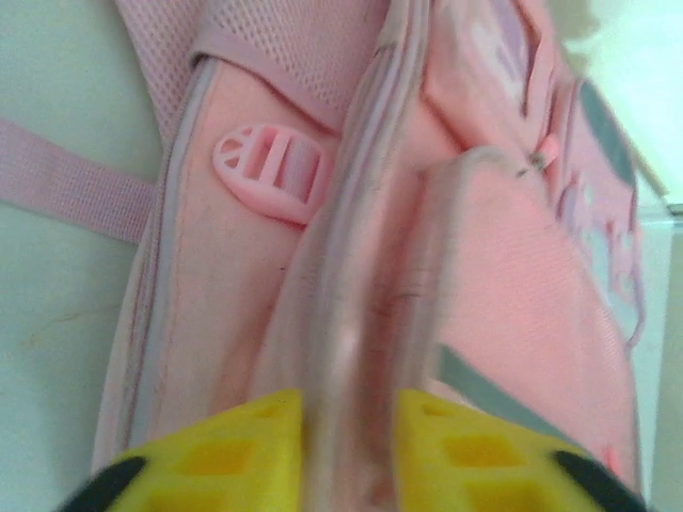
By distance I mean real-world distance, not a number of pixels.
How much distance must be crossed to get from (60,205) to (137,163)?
3.0 cm

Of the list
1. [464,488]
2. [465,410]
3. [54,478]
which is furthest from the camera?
[54,478]

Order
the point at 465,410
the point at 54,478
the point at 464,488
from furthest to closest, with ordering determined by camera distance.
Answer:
the point at 54,478, the point at 465,410, the point at 464,488

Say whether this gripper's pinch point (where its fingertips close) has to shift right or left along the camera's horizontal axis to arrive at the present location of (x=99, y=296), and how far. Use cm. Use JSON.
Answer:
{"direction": "left", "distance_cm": 9.3}

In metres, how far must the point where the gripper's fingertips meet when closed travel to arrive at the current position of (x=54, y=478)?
0.129

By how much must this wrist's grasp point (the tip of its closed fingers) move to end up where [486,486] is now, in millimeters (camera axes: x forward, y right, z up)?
(-36, 19, 3)

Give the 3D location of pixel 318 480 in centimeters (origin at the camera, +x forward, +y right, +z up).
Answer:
(9.2, -0.5, -5.0)

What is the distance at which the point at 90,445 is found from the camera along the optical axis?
0.157m

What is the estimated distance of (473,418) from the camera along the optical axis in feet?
0.246

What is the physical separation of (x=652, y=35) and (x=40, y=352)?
1.755ft

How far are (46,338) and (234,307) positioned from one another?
74 mm

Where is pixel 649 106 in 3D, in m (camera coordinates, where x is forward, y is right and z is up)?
(0.487, 0.361, 0.175)

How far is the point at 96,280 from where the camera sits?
15.7 centimetres

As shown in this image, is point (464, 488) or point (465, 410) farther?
point (465, 410)

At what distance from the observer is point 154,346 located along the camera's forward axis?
121 mm

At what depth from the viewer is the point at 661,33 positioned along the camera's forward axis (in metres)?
0.393

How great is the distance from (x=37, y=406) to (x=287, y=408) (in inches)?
4.77

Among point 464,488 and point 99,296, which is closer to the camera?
point 464,488

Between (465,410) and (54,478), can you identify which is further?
(54,478)

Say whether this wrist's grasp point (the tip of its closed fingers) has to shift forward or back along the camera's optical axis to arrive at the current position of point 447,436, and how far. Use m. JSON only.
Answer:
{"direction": "back", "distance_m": 0.023}

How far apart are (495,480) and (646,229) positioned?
0.672 m

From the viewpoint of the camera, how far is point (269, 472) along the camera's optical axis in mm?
61

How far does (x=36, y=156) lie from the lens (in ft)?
0.471

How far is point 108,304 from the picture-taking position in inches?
6.27

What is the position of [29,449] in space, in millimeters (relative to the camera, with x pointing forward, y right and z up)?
(146, -110, -68)

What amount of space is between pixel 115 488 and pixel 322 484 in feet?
0.157

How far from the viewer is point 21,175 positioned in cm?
14.3
